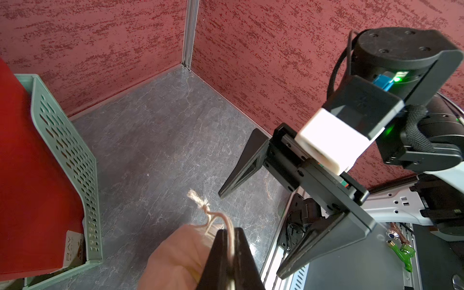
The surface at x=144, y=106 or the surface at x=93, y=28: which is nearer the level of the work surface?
the surface at x=144, y=106
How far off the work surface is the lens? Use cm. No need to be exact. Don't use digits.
fifty-two centimetres
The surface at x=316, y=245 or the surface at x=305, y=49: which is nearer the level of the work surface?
the surface at x=305, y=49
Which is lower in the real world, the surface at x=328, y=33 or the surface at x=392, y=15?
the surface at x=328, y=33
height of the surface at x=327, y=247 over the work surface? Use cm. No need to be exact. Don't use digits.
forty centimetres
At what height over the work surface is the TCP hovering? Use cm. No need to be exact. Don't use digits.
forty-two centimetres
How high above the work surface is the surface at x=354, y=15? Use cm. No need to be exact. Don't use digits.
forty-five centimetres
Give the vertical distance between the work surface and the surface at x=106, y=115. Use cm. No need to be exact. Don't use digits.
zero centimetres
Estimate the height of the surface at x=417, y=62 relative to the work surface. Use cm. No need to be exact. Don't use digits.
fifty centimetres
